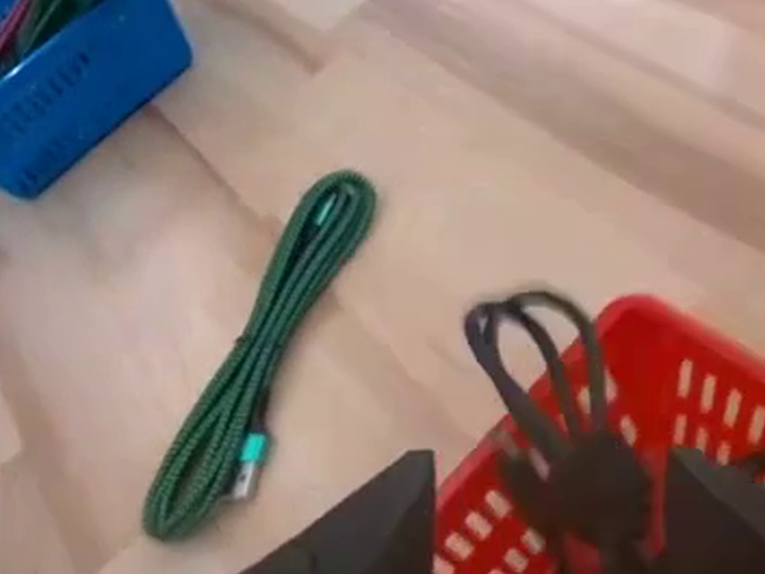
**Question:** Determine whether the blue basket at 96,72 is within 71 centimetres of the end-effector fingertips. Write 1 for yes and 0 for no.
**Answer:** 1

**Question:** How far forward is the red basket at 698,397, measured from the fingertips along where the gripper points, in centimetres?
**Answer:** Around 6.3 centimetres.

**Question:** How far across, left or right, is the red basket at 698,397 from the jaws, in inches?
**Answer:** 1.6 inches to the right.

